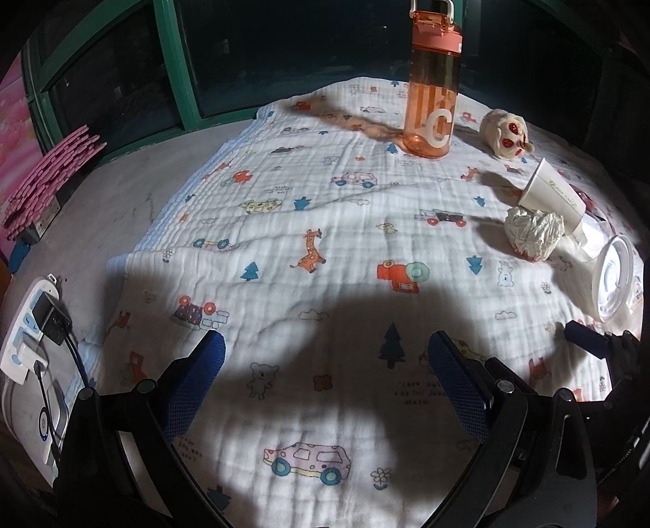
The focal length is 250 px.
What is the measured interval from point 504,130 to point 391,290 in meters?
0.343

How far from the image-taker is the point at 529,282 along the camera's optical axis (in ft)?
0.580

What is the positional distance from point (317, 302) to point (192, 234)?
6.43 inches

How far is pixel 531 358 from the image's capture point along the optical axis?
0.135 meters

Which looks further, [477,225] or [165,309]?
[477,225]

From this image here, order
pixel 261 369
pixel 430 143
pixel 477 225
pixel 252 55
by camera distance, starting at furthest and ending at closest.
pixel 252 55, pixel 430 143, pixel 477 225, pixel 261 369

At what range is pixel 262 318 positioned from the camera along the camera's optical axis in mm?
179

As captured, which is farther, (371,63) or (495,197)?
(371,63)

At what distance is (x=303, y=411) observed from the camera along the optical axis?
0.443 feet

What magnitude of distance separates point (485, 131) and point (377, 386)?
430 mm

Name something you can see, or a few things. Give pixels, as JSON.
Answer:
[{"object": "power strip", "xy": [29, 325]}, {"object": "orange water bottle", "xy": [433, 89]}]

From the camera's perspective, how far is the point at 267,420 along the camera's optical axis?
13.1cm

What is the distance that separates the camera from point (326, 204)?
0.808 ft

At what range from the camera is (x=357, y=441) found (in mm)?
120

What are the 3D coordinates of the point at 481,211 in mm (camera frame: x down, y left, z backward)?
(-56, -172, -238)

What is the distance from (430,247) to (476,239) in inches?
2.17

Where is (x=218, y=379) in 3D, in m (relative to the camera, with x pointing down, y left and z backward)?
(0.082, 0.075, -0.149)

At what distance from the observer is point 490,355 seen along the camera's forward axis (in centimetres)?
14.4
